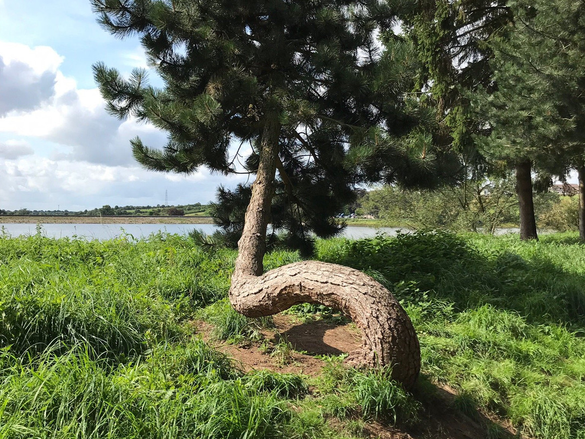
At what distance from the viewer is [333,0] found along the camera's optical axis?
6.14 meters

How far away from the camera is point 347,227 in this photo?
7317 mm

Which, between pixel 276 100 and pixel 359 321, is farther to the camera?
pixel 276 100

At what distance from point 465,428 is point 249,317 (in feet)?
6.82

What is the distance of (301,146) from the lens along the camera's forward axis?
663 centimetres

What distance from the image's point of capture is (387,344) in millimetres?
3108

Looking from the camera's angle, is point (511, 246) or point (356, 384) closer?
point (356, 384)

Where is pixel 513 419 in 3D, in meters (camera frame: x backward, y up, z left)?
(-3.37, -1.66, -1.83)

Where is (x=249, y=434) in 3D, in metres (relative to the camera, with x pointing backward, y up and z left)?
(-2.29, -1.21, 0.24)

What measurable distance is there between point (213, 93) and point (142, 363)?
346cm

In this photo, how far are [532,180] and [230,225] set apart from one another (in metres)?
10.7

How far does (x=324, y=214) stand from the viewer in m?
6.75

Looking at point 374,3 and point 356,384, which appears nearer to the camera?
point 356,384

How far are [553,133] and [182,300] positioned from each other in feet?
26.7

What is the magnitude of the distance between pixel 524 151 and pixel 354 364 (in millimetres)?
8110

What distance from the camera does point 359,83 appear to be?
5.19 meters

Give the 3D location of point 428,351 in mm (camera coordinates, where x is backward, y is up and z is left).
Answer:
(-3944, -1276, -1316)

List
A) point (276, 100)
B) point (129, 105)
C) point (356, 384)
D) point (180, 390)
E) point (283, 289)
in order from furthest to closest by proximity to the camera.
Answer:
point (129, 105) > point (276, 100) > point (283, 289) > point (356, 384) > point (180, 390)

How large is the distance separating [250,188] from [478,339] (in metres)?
4.08

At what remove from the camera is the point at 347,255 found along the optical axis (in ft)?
22.7

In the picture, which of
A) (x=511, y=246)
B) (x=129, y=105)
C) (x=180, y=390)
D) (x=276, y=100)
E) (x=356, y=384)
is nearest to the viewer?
(x=180, y=390)

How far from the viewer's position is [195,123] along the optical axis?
498 cm

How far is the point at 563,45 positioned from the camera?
8.14m
